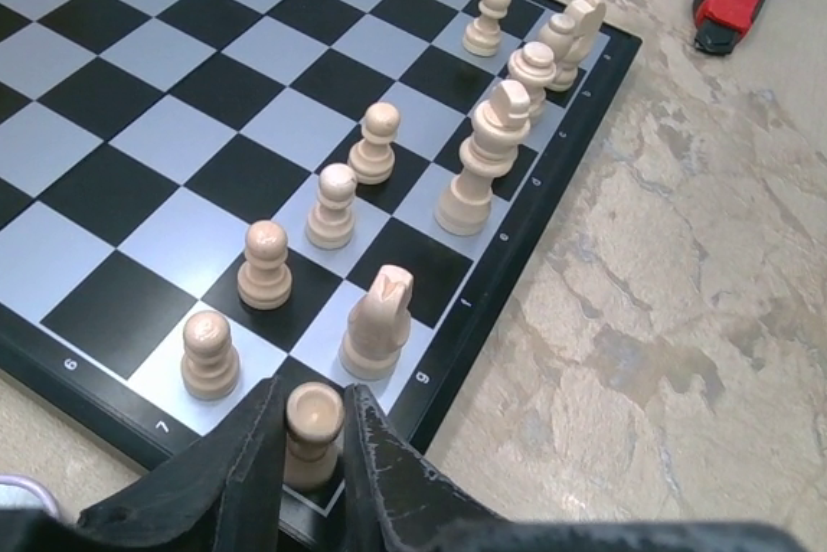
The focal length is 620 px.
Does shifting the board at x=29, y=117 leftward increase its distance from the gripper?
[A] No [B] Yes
B
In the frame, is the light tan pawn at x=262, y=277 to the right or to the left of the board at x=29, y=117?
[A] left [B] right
B
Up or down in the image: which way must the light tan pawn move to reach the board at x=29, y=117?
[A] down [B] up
B
